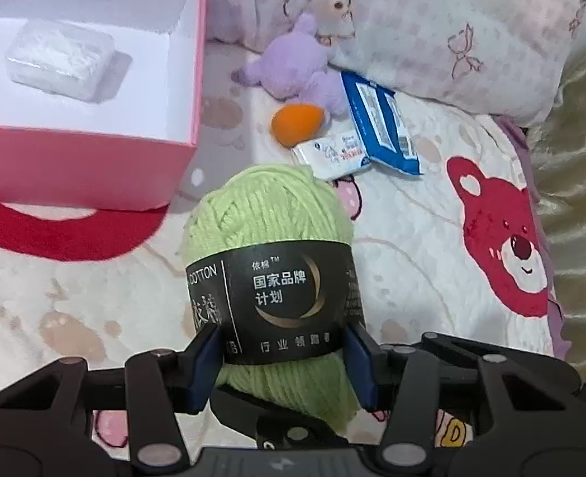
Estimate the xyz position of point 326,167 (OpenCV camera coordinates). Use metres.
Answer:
(0.033, -0.069, 0.403)

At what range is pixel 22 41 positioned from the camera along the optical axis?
0.281 m

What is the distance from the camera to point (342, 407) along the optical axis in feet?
0.482

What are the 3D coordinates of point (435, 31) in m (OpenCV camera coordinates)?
(0.177, -0.254, 0.449)

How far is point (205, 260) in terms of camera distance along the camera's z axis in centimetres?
15.0

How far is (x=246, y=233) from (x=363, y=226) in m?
0.281

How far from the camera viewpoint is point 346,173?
0.417 m

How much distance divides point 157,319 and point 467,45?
48.3 cm

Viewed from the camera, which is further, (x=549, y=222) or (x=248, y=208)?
(x=549, y=222)

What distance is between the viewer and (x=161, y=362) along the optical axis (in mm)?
101

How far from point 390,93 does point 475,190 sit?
17.2cm

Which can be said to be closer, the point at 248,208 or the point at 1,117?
the point at 248,208

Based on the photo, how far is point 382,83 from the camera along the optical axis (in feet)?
1.621

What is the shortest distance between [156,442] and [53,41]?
0.366m

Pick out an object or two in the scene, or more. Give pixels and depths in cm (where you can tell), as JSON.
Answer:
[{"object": "purple plush toy", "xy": [303, 71], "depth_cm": 39.6}, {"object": "orange sponge", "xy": [295, 122], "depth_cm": 38.7}, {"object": "light-green yarn ball", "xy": [269, 227], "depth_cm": 15.1}, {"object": "open pink box", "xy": [12, 149], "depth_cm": 20.5}, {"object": "white tissue pack", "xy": [336, 155], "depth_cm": 41.3}, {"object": "clear plastic case", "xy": [62, 60]}]

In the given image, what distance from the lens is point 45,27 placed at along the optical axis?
0.961 ft

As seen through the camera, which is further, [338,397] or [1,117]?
[1,117]

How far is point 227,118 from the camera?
38.9cm
